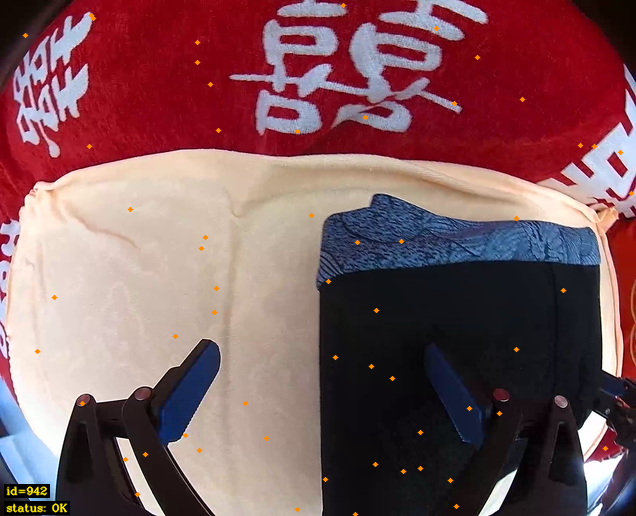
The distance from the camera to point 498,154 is 148mm.
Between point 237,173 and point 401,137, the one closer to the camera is point 401,137.
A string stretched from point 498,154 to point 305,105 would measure 162mm.
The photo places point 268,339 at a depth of 166mm.
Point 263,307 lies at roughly 171mm from the camera.
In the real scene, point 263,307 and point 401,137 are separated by 158mm, point to point.
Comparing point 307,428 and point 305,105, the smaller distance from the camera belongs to point 305,105.
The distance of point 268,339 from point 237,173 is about 130mm.
